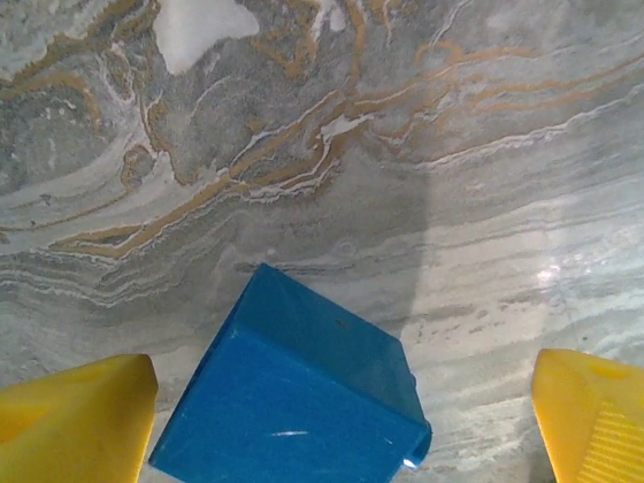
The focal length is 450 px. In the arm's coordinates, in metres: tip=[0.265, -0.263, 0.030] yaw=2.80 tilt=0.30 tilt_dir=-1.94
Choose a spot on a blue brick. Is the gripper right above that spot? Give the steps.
Blue brick: pixel (296, 392)
Where the gripper would land: (340, 377)
Offset right in the picture ≈ -0.007 m
Offset up in the picture ≈ 0.007 m (as if seen from straight overhead; perspective puts the point's pixel below the landing spot)
Picture right, in the arm's axes = (cos(yaw), sin(yaw)) = (cos(2.80), sin(2.80)) = (-0.942, 0.335)
Picture up, in the arm's axes = (-sin(yaw), cos(yaw)) = (-0.335, -0.942)
Move = offset right × picture right + offset up × picture up = -0.007 × (-0.942, 0.335) + 0.007 × (-0.335, -0.942) = (0.004, -0.009) m
New position = tip + move = (0.265, -0.263) + (0.004, -0.009) = (0.269, -0.272) m
Distance to move = √(0.004² + (-0.009)²) = 0.010 m
Lined up (within 0.02 m)? 0.010 < 0.02, so yes
